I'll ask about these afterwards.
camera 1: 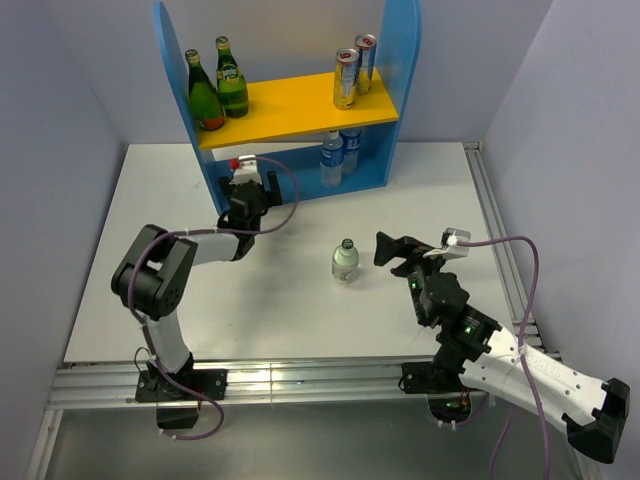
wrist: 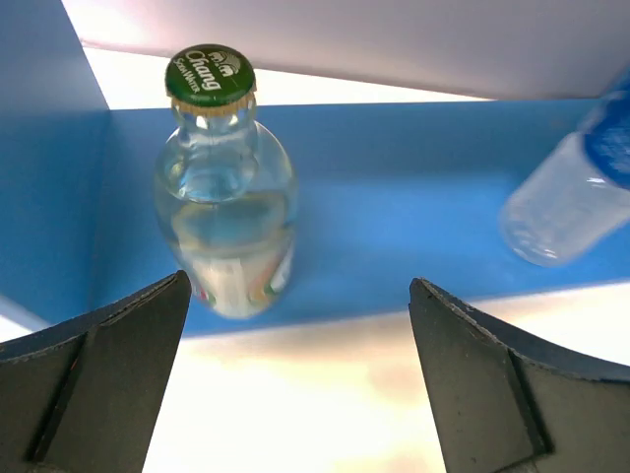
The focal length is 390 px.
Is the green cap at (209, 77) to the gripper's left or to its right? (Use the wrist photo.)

Left.

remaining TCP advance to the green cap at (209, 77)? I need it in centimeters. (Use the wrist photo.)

About 3.9 cm.

